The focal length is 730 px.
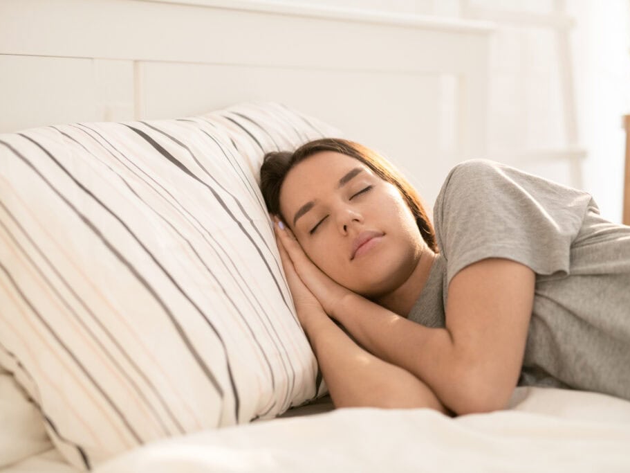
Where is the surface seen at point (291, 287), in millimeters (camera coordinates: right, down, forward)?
(-41, 87, 1256)

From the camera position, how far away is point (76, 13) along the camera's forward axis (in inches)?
52.8

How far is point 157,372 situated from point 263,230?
16.0 inches

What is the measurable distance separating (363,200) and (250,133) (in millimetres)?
284

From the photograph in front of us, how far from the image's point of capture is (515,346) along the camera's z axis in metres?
0.99

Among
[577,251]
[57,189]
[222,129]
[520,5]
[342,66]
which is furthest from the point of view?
[520,5]

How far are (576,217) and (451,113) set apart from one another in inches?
42.6

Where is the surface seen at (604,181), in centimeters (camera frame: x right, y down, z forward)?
(135, -26, 340)

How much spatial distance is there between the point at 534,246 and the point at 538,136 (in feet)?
6.78

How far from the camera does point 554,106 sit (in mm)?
3048

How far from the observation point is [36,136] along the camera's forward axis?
40.2 inches

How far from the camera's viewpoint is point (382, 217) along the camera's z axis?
1.22 metres

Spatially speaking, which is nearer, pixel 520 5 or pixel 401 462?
pixel 401 462

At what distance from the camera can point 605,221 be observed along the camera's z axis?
3.83 feet

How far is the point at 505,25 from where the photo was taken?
2.78 m

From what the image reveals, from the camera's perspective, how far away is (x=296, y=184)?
1.30 meters

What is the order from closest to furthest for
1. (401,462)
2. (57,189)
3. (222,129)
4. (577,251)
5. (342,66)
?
(401,462) < (57,189) < (577,251) < (222,129) < (342,66)

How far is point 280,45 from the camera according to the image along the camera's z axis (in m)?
1.67

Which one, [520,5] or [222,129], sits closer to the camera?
[222,129]

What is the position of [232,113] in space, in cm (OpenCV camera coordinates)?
(-16, -24, 144)

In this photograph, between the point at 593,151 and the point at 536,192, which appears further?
the point at 593,151

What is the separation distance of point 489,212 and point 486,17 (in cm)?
185

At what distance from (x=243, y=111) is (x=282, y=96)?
26cm
